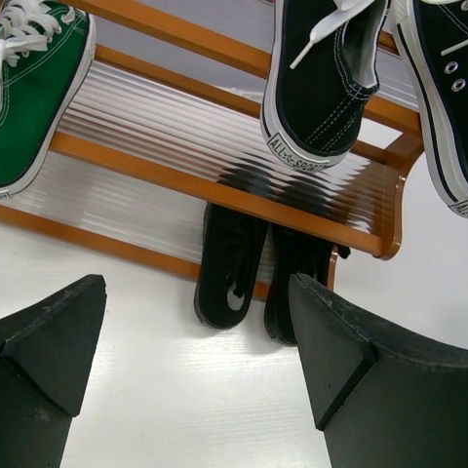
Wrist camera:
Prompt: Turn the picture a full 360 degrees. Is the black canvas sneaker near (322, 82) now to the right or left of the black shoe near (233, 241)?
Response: right

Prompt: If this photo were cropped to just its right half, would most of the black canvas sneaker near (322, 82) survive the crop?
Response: yes

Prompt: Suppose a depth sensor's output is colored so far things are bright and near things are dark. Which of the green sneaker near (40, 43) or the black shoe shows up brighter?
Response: the black shoe

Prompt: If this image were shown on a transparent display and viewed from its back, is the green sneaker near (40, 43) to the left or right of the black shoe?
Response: right

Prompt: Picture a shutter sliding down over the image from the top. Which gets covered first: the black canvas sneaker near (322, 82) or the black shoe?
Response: the black canvas sneaker

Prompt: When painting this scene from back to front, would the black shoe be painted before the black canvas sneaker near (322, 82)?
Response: yes

